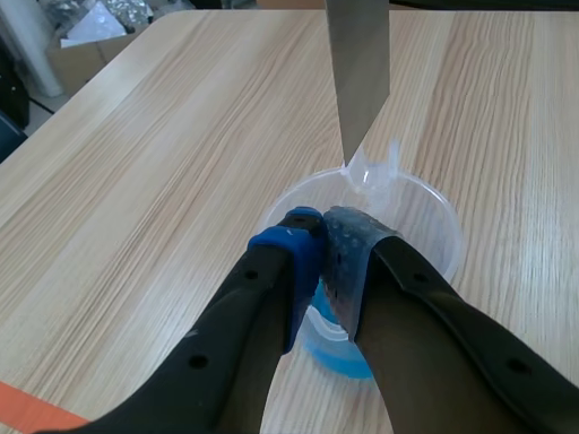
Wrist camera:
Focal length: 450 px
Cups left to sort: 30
Q1. How far away does the spot at [381, 312] sit from the point where this was shot?
A1. 9.1 cm

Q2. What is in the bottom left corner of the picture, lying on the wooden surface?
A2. It is a flat orange-red strip.

Q3. Compared with the spot at [357, 45], is the spot at [327, 167] closer to the camera? (yes/no)
A3. no

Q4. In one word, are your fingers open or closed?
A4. Closed

Q5. The spot at [89, 191] and the spot at [320, 383]: which one is nearer to the camera?
A5. the spot at [320, 383]

Q6. What's the depth of the spot at [295, 265] in this frame?
A6. 9.6 cm

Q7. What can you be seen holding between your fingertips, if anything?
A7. Nothing that can be seen

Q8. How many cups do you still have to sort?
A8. 30 cups

